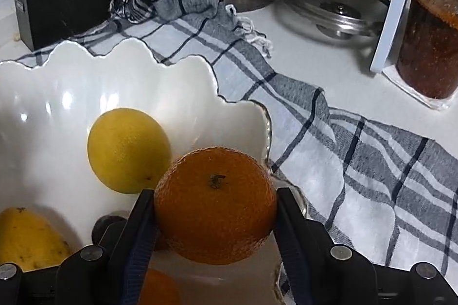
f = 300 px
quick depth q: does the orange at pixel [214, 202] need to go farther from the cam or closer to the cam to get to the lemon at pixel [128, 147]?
farther
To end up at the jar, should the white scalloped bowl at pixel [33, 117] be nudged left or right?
right
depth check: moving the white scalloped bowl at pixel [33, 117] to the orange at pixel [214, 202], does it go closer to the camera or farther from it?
closer
